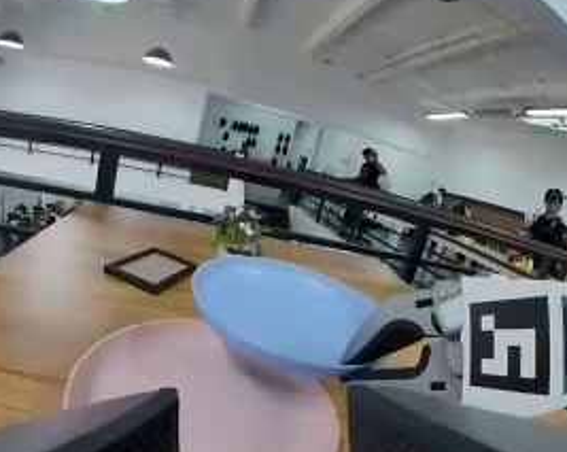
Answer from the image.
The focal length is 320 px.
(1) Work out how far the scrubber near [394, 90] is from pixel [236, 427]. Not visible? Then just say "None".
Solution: None
